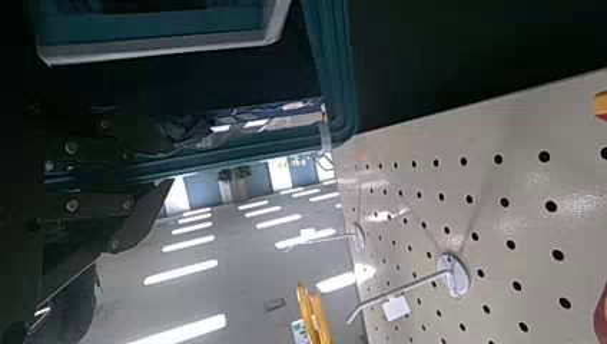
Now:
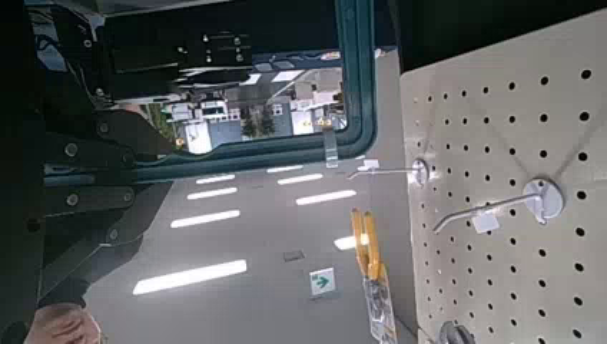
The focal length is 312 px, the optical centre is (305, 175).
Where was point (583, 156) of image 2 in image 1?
[475, 237]
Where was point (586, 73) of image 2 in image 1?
[463, 160]
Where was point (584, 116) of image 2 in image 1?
[469, 199]
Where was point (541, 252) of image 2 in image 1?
[462, 327]
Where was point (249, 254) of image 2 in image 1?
[228, 307]
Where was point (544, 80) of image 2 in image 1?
[436, 162]
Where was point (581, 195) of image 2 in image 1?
[481, 273]
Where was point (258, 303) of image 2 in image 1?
out of view
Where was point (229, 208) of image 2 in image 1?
[207, 258]
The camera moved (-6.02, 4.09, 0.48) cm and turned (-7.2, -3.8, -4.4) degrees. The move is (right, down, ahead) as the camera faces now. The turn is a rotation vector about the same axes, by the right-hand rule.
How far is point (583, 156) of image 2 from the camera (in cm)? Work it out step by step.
Same point in image 1: (475, 237)
Lens distortion: small
With the camera's turn undone = (475, 237) rotated by (7.2, 3.8, 4.4) degrees = (495, 212)
Disparity in x = 495 - 583 = -88 px
Pixels from centre = 495 - 305 = 190 px
Depth = (focal length * move right - pixels from centre * move ahead) / disparity = (312 * (-6.02) - 190 * 0.48) / (-88) = (-1878.24 - 91.2) / (-88) = -1969.44 / (-88) = 22.4 cm
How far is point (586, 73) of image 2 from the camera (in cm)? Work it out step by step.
Same point in image 1: (463, 160)
Lens distortion: small
With the camera's turn undone = (463, 160) rotated by (7.2, 3.8, 4.4) degrees = (494, 133)
Disparity in x = 494 - 586 = -92 px
Pixels from centre = 494 - 305 = 189 px
Depth = (focal length * move right - pixels from centre * move ahead) / disparity = (312 * (-6.02) - 189 * 0.48) / (-92) = (-1878.24 - 90.72) / (-92) = -1968.96 / (-92) = 21.4 cm
